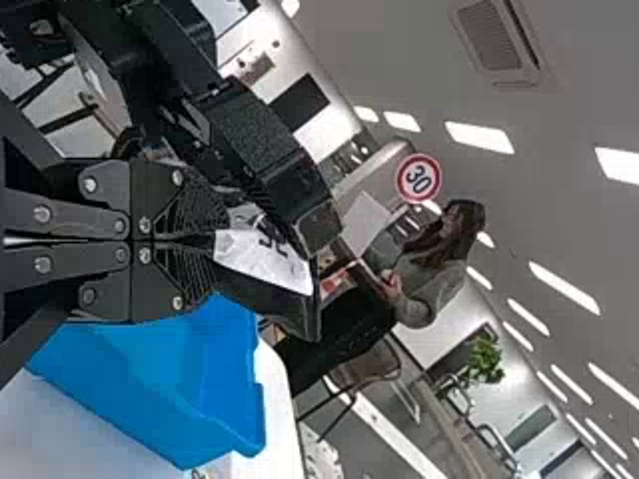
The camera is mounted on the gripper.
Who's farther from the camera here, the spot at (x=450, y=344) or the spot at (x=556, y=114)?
That's the spot at (x=450, y=344).
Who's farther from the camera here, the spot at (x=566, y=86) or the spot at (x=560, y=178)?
That's the spot at (x=560, y=178).
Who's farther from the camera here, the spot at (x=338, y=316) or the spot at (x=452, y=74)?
That's the spot at (x=452, y=74).
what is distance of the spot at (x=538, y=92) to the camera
It's about 3.04 m away.
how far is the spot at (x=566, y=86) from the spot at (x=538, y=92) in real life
Approximately 0.31 m.
